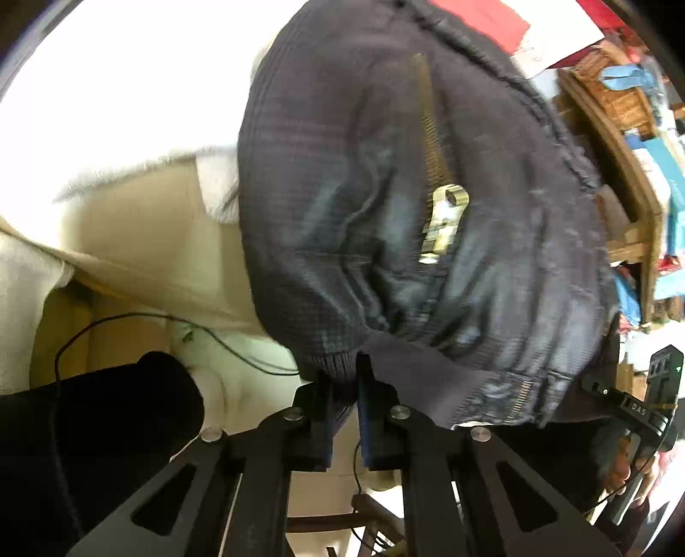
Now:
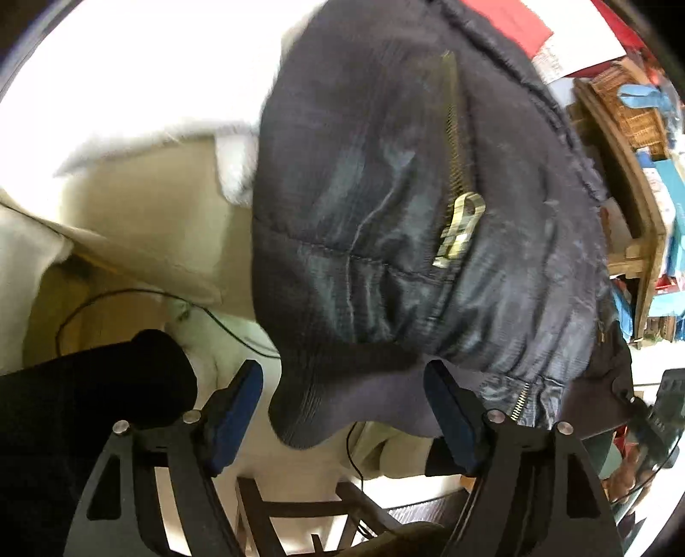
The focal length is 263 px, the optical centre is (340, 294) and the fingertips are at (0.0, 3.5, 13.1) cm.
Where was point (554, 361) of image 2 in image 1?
[557, 353]
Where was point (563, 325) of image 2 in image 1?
[563, 316]
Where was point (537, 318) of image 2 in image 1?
[534, 310]
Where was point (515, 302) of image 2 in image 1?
[511, 294]
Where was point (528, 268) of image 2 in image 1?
[520, 259]
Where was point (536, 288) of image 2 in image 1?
[530, 279]
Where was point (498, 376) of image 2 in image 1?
[500, 373]
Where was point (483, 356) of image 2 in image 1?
[482, 352]
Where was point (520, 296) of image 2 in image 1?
[515, 288]
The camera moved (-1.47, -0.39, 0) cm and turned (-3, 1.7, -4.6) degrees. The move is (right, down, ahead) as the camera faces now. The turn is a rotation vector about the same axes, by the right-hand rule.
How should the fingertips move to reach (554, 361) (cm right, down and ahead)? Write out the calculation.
Same point in image 1: (557, 353)
Lens distortion: too large to triangulate
Depth ≈ 18.9 cm
Right of the camera ≈ 21.1 cm
Down from the camera ≈ 6.7 cm
Offset = (right, down, depth) - fingertips = (21.1, 6.7, 18.9) - (0.0, 3.5, 13.1) = (21.1, 3.2, 5.8) cm
Between the fingers? no
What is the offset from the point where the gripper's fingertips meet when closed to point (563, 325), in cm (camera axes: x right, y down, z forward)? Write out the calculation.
Same point in image 1: (563, 316)
Lens distortion: too large to triangulate
Depth ≈ 17.4 cm
Right of the camera ≈ 20.2 cm
Down from the camera ≈ 2.9 cm
Offset = (right, down, depth) - fingertips = (20.2, 2.9, 17.4) - (0.0, 3.5, 13.1) = (20.2, -0.6, 4.3) cm
Between the fingers? no
